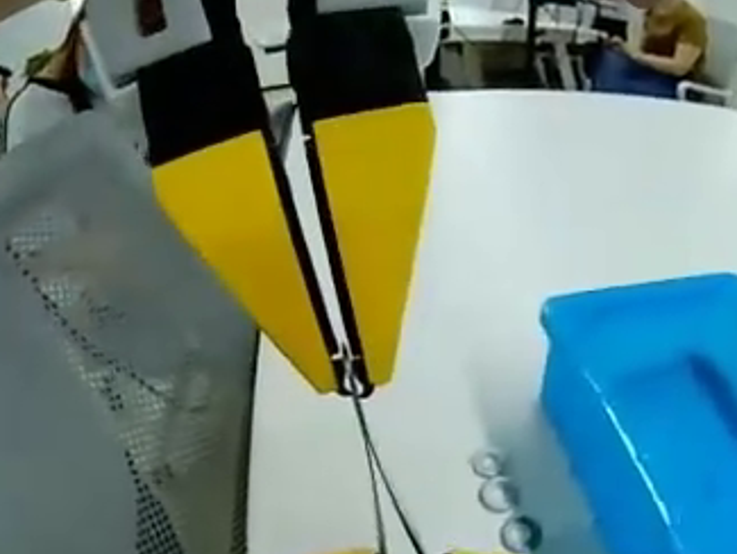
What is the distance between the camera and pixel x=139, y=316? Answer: Maybe 21.4 cm.
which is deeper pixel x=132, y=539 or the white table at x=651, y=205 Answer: The white table at x=651, y=205 is the farther one.
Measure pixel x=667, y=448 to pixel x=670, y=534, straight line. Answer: Best guess: 8.4 cm.
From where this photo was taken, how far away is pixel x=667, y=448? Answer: About 17.1 cm from the camera.
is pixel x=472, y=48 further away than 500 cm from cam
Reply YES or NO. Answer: NO.
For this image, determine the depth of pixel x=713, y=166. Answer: That's 44.4 cm.
